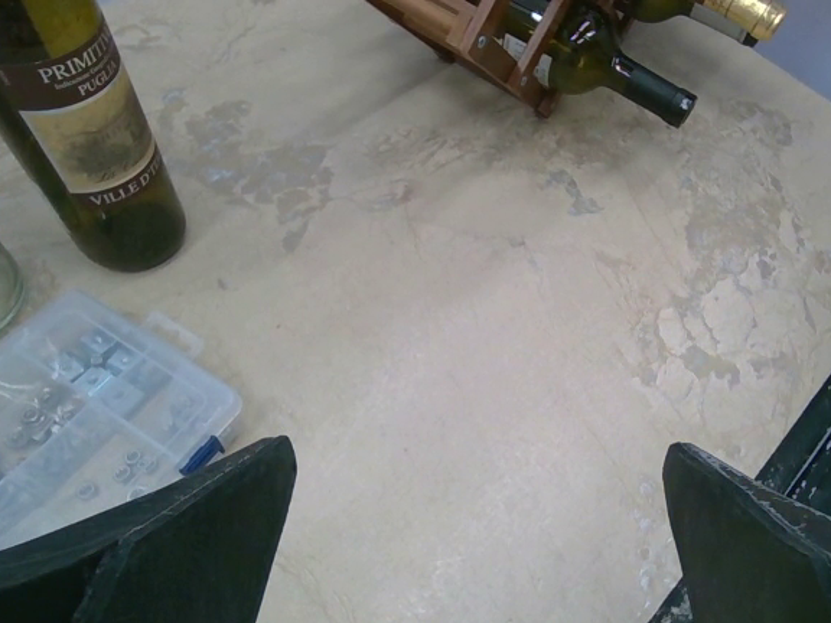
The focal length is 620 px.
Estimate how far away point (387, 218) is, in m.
0.506
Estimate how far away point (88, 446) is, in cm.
36.0
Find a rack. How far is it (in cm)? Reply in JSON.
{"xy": [460, 29], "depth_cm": 38.3}
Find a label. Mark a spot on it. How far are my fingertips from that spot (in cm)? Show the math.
Where the fingertips would meet: at (477, 452), depth ≈ 14.8 cm
Label: at (69, 93), depth ≈ 31.8 cm
Ahead = object depth - fingertip depth = 31.8 - 14.8 = 17.0 cm
Right of the fingertips ≈ -22.0 cm
Down from the fingertips ≈ -15.7 cm
Total distance = √(ahead² + right² + down²) = √(17.0² + (-22.0)² + (-15.7)²) = 31.9 cm
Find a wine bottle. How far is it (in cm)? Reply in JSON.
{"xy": [592, 65], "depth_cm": 51.3}
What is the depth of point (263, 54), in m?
0.578
